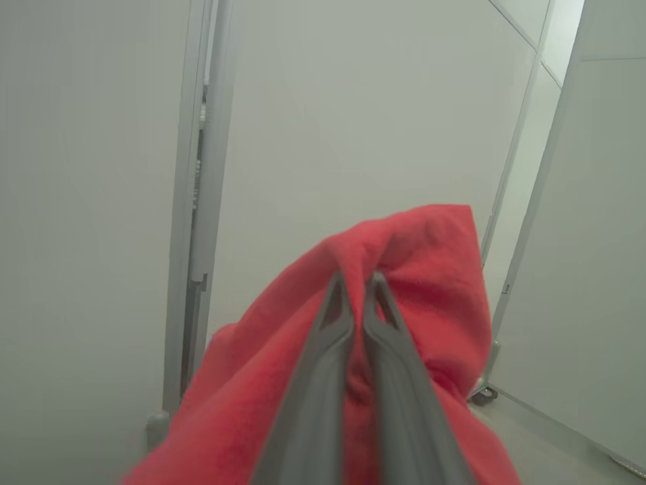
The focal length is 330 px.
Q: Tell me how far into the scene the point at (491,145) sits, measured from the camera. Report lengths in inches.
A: The point at (491,145) lies at roughly 40.7 in from the camera.
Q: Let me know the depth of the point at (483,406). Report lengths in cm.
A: The range from the camera to the point at (483,406) is 111.6 cm.
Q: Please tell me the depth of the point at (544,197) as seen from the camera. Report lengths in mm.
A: Looking through the camera, the point at (544,197) is about 971 mm away.
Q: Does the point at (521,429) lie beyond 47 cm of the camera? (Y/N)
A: Y
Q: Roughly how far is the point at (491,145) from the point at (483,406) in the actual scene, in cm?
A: From the point at (491,145) to the point at (483,406) it is 89.9 cm.
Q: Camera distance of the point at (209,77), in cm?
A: The point at (209,77) is at a depth of 51.5 cm.
